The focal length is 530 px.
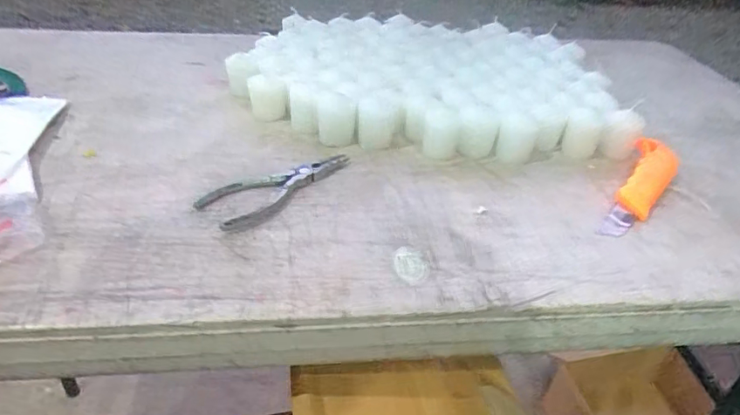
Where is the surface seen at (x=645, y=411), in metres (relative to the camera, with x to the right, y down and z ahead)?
(0.590, 0.436, 1.127)

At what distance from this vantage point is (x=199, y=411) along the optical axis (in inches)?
42.43

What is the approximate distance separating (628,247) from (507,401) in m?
0.164

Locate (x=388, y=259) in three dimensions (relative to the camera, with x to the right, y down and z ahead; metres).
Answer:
(0.014, 0.039, 0.399)

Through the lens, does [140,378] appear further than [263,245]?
Yes

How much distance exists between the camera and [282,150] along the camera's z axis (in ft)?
1.653

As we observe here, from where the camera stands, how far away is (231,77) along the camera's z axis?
0.625 m

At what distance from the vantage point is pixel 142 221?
40.7 centimetres

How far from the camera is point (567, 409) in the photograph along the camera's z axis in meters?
1.013

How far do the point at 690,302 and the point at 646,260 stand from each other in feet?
0.155

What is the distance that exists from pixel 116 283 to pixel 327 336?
0.482 ft

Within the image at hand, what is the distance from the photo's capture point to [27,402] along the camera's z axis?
1081 millimetres

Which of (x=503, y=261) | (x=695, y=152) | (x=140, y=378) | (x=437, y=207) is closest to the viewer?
(x=503, y=261)

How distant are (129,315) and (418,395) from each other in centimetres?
23.4

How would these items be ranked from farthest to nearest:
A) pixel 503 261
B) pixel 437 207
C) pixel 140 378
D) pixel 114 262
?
pixel 140 378 → pixel 437 207 → pixel 503 261 → pixel 114 262

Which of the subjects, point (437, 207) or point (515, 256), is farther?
point (437, 207)

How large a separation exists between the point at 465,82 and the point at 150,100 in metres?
0.350

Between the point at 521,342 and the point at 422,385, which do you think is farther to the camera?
the point at 422,385

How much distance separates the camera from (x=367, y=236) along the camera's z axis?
414 millimetres

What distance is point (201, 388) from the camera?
1.089 m

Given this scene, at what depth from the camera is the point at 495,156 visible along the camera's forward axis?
53.7cm

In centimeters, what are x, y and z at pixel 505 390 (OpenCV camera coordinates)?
(11.5, 15.5, 44.7)

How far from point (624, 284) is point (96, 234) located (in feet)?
1.306
